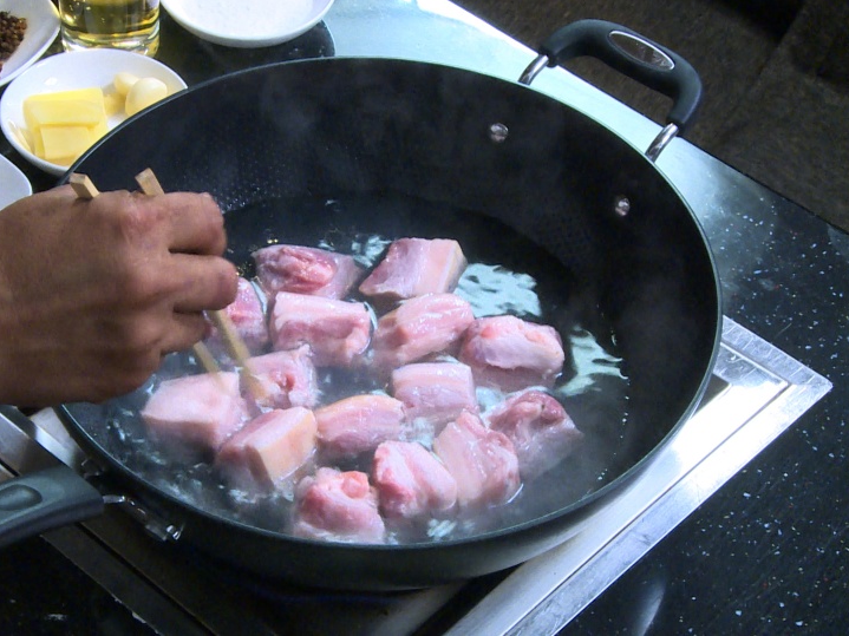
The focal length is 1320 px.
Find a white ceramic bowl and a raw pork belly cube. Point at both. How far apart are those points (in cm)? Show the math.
White ceramic bowl: at (73, 78), depth ≈ 76.1 cm
Raw pork belly cube: at (197, 408), depth ≈ 59.9 cm
Difference across the image ≈ 20.3 cm
Depth difference = 76.1 - 59.9 = 16.2 cm
Total distance = √(difference across the image² + depth difference²) = √(20.3² + 16.2²) = 26.0 cm
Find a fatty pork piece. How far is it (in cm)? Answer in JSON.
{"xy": [305, 270], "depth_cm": 67.0}
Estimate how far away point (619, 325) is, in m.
0.680
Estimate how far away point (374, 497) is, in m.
0.581
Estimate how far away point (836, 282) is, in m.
0.712
